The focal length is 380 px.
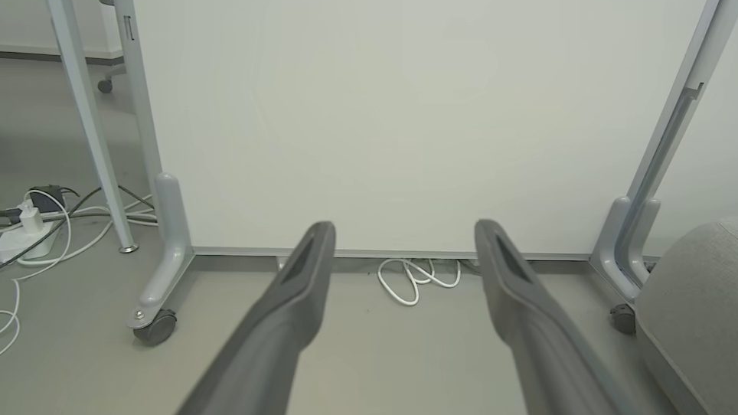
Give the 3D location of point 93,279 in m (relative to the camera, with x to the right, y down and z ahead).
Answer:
(-0.581, 0.152, 0.853)

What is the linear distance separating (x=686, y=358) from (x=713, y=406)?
0.234ft

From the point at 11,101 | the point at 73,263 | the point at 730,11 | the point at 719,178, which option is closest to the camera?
the point at 730,11

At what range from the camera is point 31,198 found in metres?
1.02

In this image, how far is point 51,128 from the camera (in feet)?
5.10

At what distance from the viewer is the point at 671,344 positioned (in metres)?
0.53

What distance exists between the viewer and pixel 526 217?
80.2 centimetres

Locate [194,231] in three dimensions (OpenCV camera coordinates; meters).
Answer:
(-0.356, 0.049, 0.815)

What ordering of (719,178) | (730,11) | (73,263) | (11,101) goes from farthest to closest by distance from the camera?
(11,101) → (73,263) → (719,178) → (730,11)

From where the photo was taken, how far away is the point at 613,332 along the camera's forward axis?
745 mm

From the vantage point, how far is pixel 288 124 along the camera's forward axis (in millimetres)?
697

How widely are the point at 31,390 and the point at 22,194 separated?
2.496 feet

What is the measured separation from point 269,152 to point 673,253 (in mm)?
736

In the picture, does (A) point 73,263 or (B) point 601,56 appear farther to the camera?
(A) point 73,263

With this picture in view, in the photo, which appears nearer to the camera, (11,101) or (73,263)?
(73,263)

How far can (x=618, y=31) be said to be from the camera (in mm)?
603

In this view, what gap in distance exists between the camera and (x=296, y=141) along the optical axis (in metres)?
0.71

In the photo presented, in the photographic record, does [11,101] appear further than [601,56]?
Yes

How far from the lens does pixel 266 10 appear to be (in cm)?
60.4

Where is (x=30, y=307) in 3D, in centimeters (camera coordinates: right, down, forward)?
(-65.2, 19.3, 77.6)

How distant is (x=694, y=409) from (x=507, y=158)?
510 mm

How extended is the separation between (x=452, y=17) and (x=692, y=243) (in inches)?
21.22

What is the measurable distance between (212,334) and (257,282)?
15.0cm
